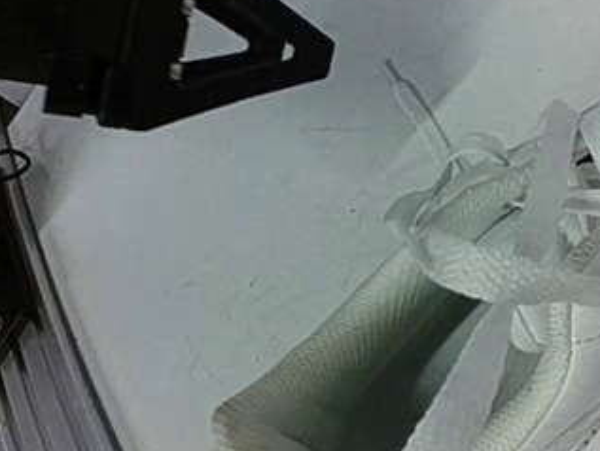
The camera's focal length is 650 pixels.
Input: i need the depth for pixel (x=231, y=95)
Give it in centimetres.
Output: Approximately 22.9 centimetres.
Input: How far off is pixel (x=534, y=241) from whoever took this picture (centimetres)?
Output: Approximately 13.6 centimetres.
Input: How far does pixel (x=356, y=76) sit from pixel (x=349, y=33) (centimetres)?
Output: Approximately 3.4 centimetres.
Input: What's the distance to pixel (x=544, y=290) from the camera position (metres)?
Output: Approximately 0.127 metres.
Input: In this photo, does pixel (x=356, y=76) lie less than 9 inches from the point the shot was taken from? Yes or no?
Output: No.
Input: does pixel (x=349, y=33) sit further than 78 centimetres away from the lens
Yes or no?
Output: No.
